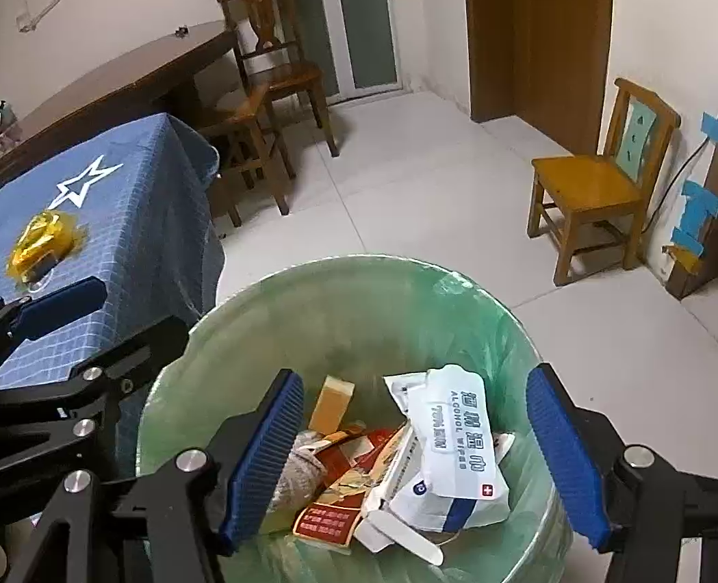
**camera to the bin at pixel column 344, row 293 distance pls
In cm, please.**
28.4

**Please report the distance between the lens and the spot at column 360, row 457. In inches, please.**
11.7

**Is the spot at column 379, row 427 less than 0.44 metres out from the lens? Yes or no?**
yes

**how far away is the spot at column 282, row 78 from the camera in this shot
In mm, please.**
1665

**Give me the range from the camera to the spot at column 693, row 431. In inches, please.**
26.4

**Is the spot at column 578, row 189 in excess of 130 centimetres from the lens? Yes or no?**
no

